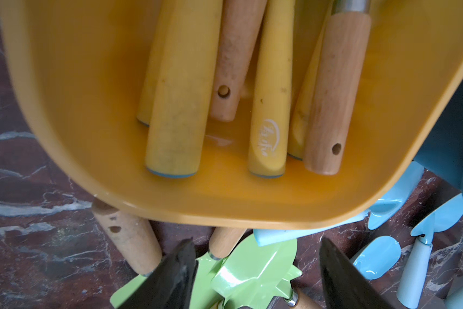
- how far to strafe and how far to raise or lower to aim at the yellow box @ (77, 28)
In cm, please. Digits only. Count left and up as positive.
= (6.2, 9.3)
- Give me the range from the camera to the wooden handle @ (128, 229). In cm, please. Digits only.
= 11.9
- how far forward must the claw go to be level with the yellow box
In cm, please. Digits only.
= 1.1
- is the wooden handle @ (128, 229) on the gripper's right side
True or false?
= False.
